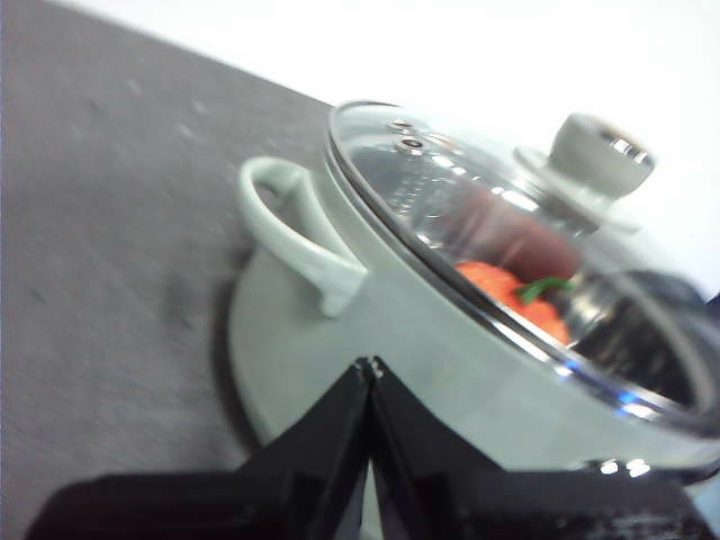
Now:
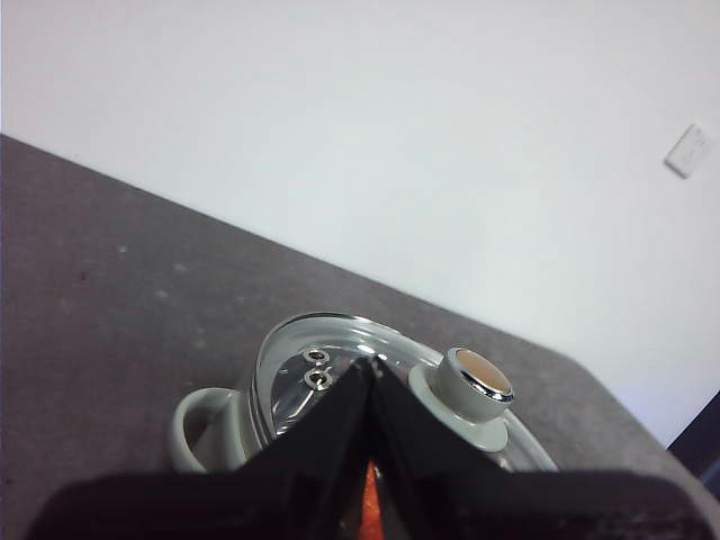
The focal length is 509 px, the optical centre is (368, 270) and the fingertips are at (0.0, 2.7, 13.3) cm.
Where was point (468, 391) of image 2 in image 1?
[603, 152]
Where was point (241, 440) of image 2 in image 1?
[328, 217]
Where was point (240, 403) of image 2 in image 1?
[316, 182]
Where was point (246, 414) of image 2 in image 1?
[329, 186]
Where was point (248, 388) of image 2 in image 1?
[321, 169]
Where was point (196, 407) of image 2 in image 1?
[261, 181]
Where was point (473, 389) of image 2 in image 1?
[610, 151]
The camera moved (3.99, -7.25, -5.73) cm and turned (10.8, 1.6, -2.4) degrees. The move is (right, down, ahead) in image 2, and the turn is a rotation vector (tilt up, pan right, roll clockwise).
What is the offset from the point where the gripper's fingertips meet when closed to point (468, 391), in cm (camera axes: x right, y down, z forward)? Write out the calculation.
Match in image 1: (603, 152)
Lens distortion: small
Corrected for the turn = (603, 152) rotated by (-10.8, -1.6, 2.4) degrees = (583, 260)
Parallax in y = 260 - 391 = -131 px
Pixels from centre = 260 - 270 = -10 px
Depth = (focal length × move down - pixels from centre × move ahead) / parallax = (509 × (-7.25) - (-10) × (-5.73)) / (-131) = (-3690.25 - 57.3) / (-131) = -3747.55 / (-131) = 28.6 cm
Right of the camera = (x - centre x) × depth / focal length = (468 - 368) × 28.6 / 509 = 5.6 cm
Down from the camera = (y - centre y) × depth / focal length = (391 - 270) × 28.6 / 509 = 6.8 cm
Offset = (right, down, depth) - fingertips = (5.6, 6.8, 28.6) - (0.0, 2.7, 13.3) = (5.6, 4.1, 15.3) cm
If I closed now, would that point be between the fingertips? no
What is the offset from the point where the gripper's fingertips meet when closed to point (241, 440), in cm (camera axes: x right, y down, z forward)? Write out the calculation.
Match in image 1: (328, 217)
Lens distortion: small
Corrected for the turn = (328, 217) rotated by (-10.8, -1.6, 2.4) degrees = (314, 311)
Parallax in y = 311 - 440 = -129 px
Pixels from centre = 311 - 270 = 41 px
Depth = (focal length × move down - pixels from centre × move ahead) / parallax = (509 × (-7.25) - 41 × (-5.73)) / (-129) = (-3690.25 - (-234.93)) / (-129) = -3455.32 / (-129) = 26.8 cm
Right of the camera = (x - centre x) × depth / focal length = (241 - 368) × 26.8 / 509 = -6.7 cm
Down from the camera = (y - centre y) × depth / focal length = (440 - 270) × 26.8 / 509 = 9.0 cm
Offset = (right, down, depth) - fingertips = (-6.7, 9.0, 26.8) - (0.0, 2.7, 13.3) = (-6.7, 6.3, 13.5) cm
If I closed now, would that point be between the fingertips? no
